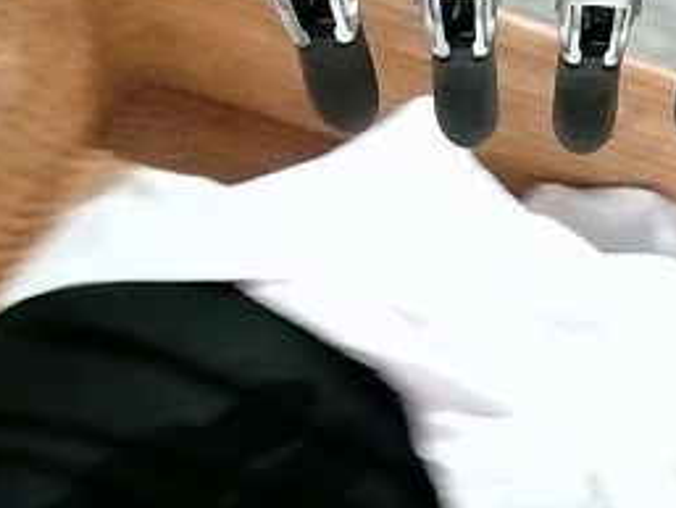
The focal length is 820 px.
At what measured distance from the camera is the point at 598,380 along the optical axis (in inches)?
10.44

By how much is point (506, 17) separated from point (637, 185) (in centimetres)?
11.0

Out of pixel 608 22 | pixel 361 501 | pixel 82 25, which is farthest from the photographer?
pixel 82 25

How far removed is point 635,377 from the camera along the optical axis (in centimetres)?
27.2

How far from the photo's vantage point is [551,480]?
0.233 m

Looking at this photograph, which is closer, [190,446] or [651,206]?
[190,446]

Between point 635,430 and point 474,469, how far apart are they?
2.42 inches

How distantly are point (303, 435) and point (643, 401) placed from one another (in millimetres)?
117

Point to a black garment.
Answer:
(153, 498)

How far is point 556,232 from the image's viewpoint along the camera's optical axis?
31.6 centimetres

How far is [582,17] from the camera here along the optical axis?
0.493 ft

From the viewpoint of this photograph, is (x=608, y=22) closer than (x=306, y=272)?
Yes

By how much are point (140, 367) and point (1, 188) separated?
0.490 feet

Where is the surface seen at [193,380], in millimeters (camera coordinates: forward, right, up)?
(241, -39, -35)

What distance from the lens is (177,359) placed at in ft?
0.800

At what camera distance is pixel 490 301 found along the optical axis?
10.77 inches

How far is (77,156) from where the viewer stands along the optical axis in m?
0.409

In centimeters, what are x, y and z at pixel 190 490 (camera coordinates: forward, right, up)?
(22.5, -3.7, -6.2)
